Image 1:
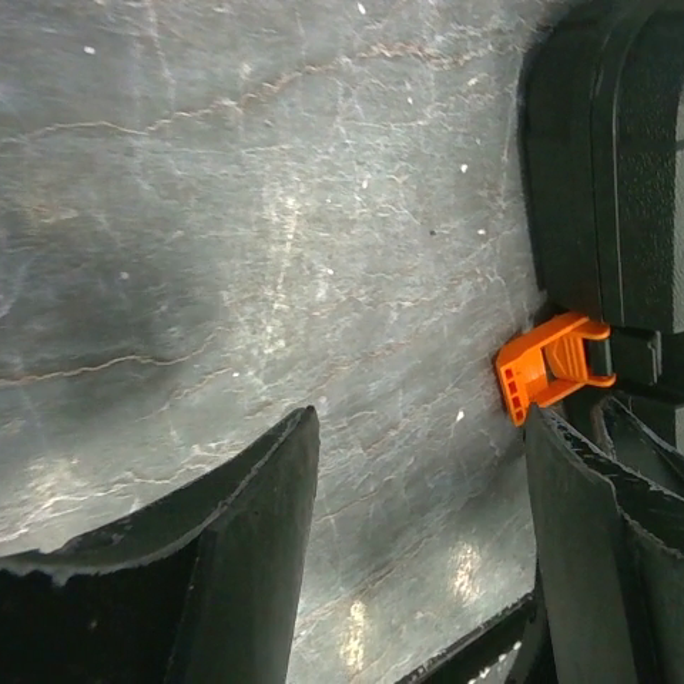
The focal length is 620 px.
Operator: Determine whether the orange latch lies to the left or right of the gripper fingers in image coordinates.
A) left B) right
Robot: B
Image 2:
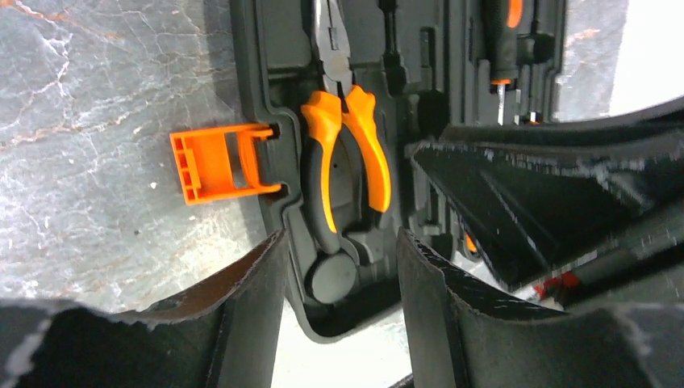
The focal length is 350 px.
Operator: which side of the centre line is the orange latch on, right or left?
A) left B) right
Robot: A
